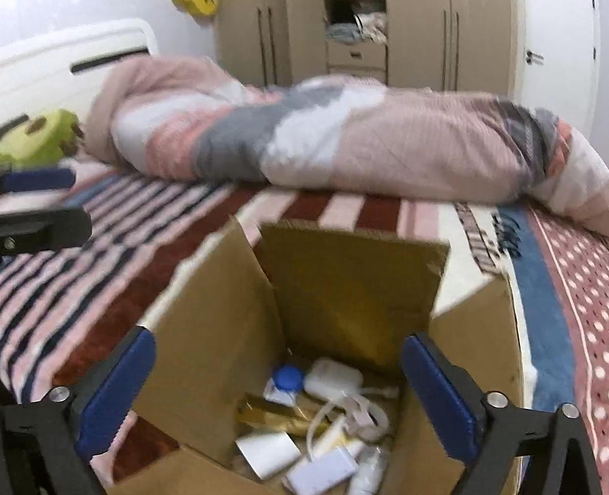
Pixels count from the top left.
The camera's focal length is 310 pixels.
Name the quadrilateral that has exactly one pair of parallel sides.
A trapezoid (trapezium)
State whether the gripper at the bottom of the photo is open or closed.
Open
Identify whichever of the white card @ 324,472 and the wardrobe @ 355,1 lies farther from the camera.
wardrobe
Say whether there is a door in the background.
Yes, a white one.
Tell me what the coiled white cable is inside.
An open cardboard box
